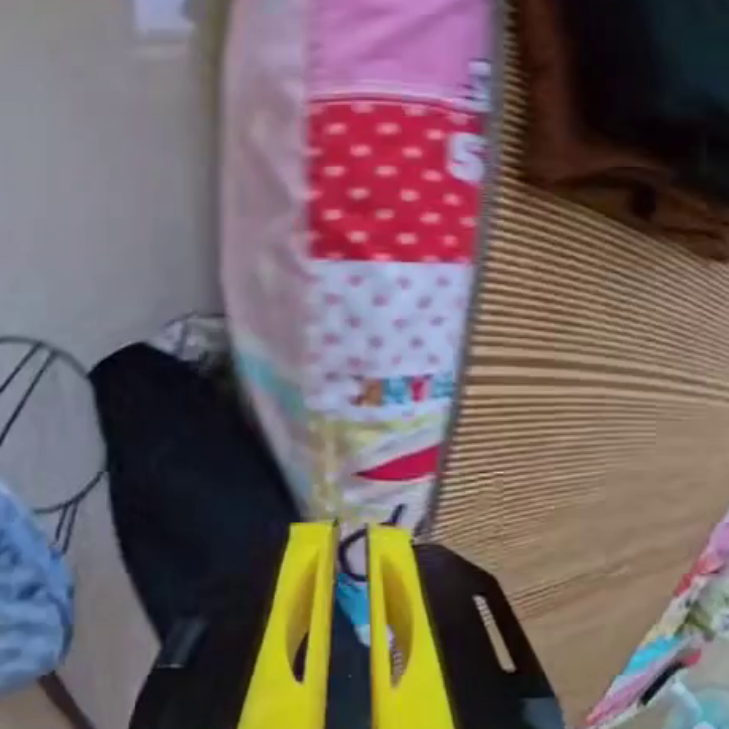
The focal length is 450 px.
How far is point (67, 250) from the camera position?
1.990ft

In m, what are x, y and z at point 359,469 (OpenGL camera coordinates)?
(-0.003, -0.068, -0.289)

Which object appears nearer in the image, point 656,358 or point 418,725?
point 418,725

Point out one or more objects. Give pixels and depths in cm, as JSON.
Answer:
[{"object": "mat", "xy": [621, 396], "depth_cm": 37.6}, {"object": "patchwork bed", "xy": [383, 158], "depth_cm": 23.8}]

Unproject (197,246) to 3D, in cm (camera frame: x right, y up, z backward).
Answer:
(-25.0, 19.5, -68.6)

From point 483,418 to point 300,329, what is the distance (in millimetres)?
138

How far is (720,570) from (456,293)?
1.07 m

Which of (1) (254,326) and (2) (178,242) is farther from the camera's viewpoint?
(2) (178,242)

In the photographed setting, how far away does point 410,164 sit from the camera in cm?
24.0

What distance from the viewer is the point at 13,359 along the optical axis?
0.60 metres

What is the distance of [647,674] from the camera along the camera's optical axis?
0.90 m

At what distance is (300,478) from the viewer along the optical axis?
12.69 inches

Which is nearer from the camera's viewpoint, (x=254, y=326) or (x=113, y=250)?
(x=254, y=326)

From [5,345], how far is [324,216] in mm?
637

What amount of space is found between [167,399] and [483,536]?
1.224 feet

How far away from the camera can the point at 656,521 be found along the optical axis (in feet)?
1.68

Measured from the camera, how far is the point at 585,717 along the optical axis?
31.69 inches

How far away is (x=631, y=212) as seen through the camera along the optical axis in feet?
1.00
